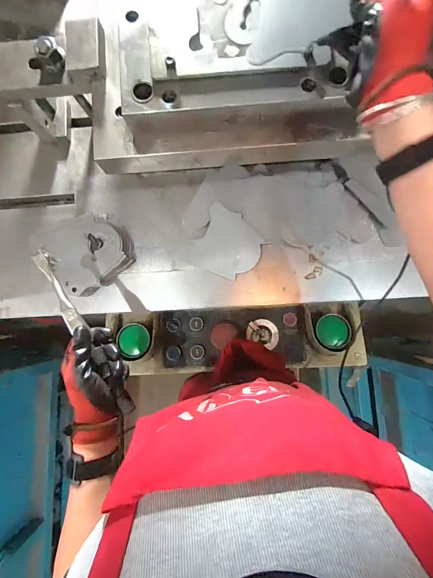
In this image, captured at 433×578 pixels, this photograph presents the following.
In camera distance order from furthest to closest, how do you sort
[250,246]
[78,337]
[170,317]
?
[170,317], [250,246], [78,337]

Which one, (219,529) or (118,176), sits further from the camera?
(118,176)

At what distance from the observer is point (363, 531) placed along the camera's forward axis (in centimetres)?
17.4

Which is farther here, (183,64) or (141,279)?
(141,279)

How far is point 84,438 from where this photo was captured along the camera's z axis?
367mm

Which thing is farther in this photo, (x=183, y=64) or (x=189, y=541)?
(x=183, y=64)

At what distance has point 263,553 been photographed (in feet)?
0.581

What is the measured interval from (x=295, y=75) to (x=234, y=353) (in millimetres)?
421

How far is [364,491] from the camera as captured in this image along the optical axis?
19.2 centimetres

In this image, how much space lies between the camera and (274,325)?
623mm

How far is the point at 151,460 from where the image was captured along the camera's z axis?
0.252 meters

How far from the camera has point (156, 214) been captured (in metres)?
0.577

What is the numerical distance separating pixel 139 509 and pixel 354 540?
0.146m

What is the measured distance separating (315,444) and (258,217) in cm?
41.6

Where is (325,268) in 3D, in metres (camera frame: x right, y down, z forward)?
(0.208, -0.040, 0.558)

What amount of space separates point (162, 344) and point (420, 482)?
495 millimetres

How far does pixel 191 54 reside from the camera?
15.21 inches

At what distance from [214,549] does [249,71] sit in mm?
498

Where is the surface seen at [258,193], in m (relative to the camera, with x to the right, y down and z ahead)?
(0.080, -0.184, 0.565)

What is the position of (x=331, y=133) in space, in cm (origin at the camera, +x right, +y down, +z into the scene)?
(16.3, -22.0, 41.5)

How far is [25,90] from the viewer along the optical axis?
0.455 metres

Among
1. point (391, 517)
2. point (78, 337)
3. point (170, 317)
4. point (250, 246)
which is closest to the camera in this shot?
point (391, 517)

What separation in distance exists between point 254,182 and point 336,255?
0.689 feet
